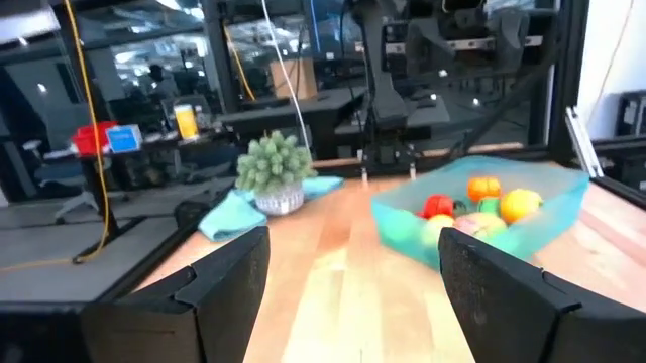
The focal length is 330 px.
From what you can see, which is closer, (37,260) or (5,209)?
(37,260)

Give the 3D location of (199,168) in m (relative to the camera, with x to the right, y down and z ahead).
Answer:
(-1.249, -0.158, 3.217)

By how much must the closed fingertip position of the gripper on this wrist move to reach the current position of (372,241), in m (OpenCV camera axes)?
(0.059, 0.064, 0.372)

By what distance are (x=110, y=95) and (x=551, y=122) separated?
163.38 inches

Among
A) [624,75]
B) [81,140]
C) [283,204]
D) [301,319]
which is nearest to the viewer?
[301,319]

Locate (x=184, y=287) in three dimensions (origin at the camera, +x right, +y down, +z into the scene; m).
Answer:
(-0.028, 0.020, 0.063)

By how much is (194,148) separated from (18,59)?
302.7 cm

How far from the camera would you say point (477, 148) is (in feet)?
2.598

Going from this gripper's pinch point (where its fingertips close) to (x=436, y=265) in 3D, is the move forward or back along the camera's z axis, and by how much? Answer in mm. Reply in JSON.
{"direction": "forward", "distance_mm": 278}

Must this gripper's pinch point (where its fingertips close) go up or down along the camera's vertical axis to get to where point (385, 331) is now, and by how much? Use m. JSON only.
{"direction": "down", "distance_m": 0.123}

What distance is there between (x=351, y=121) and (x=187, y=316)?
1059 millimetres

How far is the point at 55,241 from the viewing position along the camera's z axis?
9.252 feet

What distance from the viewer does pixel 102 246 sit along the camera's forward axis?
2561 millimetres

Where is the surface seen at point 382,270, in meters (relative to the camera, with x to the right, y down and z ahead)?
(0.070, 0.108, 0.410)

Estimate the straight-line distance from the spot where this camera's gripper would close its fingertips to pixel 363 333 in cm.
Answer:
24.6

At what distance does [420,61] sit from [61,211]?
425.1 centimetres

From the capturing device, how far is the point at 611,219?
45.0 centimetres

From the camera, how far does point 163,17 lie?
3.326 metres

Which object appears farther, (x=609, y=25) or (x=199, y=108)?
(x=609, y=25)

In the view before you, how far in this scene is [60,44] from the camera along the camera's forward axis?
3.338 metres

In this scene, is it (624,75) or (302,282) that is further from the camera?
(624,75)

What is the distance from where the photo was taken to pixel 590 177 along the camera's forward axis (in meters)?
0.586

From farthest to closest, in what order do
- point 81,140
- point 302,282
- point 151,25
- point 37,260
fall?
1. point 151,25
2. point 37,260
3. point 81,140
4. point 302,282

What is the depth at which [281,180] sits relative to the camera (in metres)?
0.568

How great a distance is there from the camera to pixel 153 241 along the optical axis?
2533 millimetres

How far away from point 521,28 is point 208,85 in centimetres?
355.1

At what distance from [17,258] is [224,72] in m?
2.731
